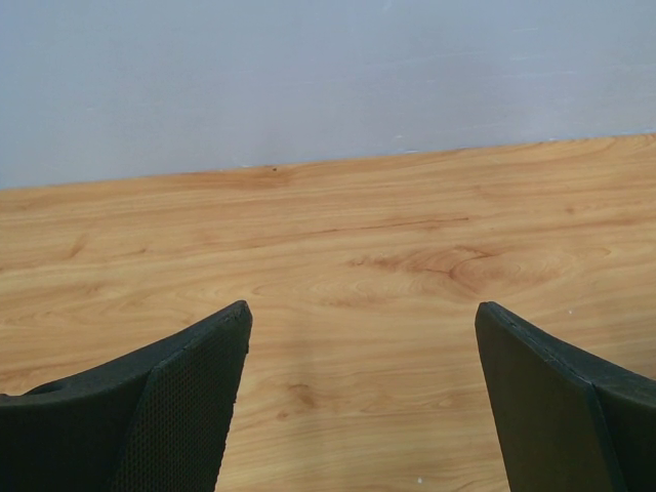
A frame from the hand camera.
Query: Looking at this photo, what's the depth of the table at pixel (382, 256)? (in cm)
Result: Its depth is about 39.0 centimetres.
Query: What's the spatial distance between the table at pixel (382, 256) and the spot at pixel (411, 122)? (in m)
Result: I get 0.143 metres.
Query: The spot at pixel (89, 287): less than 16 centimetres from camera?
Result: no
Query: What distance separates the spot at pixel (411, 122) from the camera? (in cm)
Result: Looks like 43.4 centimetres.
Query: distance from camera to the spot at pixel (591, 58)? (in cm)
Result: Close to 39.0 centimetres.
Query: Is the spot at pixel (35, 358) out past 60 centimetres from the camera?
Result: no
